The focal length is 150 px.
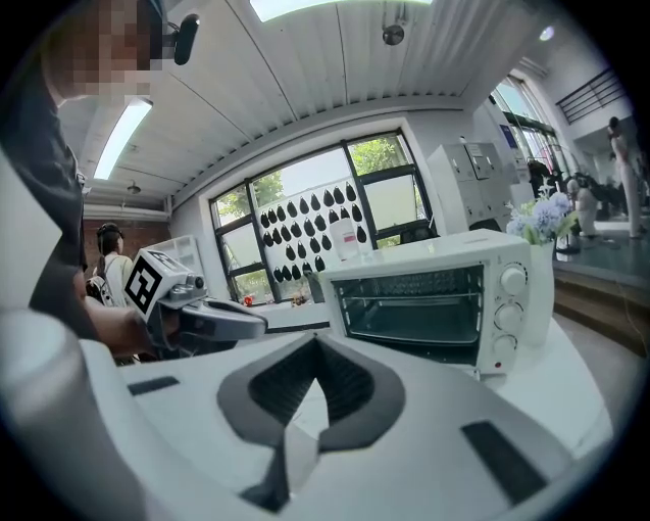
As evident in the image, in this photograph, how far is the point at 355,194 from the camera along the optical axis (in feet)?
7.10

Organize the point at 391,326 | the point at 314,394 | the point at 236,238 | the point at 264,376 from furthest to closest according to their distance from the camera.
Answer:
the point at 236,238 > the point at 391,326 > the point at 314,394 > the point at 264,376

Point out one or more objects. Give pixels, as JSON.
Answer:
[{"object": "oven", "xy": [447, 295]}]

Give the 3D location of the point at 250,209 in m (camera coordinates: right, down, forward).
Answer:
(-1.244, -0.851, 2.360)

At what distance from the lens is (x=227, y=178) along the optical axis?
2.07 m

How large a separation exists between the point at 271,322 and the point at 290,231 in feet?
4.77

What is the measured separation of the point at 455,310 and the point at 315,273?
2030 mm

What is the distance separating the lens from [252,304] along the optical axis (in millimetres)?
2587

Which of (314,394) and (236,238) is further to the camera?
(236,238)

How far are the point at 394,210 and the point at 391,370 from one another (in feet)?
8.03

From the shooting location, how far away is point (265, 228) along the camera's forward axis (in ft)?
7.98

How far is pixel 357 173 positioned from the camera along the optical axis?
83.75 inches

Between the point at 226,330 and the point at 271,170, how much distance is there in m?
2.76

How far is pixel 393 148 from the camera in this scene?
2016mm

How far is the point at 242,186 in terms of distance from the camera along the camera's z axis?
7.790 feet

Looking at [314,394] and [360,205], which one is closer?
[314,394]

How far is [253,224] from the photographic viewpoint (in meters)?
2.38

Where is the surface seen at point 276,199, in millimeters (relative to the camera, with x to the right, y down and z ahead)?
(-799, -1000, 2364)
